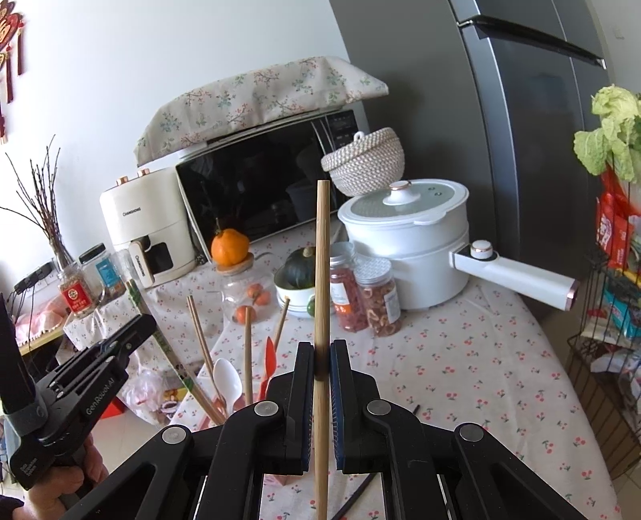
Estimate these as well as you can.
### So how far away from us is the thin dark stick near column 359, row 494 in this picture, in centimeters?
I'd estimate 25.3 cm.

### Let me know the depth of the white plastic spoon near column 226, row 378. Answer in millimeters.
306 mm.

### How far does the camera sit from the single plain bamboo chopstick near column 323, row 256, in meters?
0.133 m.

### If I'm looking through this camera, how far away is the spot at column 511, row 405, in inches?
The depth is 11.3 in.

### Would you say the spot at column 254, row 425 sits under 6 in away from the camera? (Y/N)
Y

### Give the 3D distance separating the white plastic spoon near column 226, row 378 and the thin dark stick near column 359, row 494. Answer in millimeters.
That's roughly 199 mm.

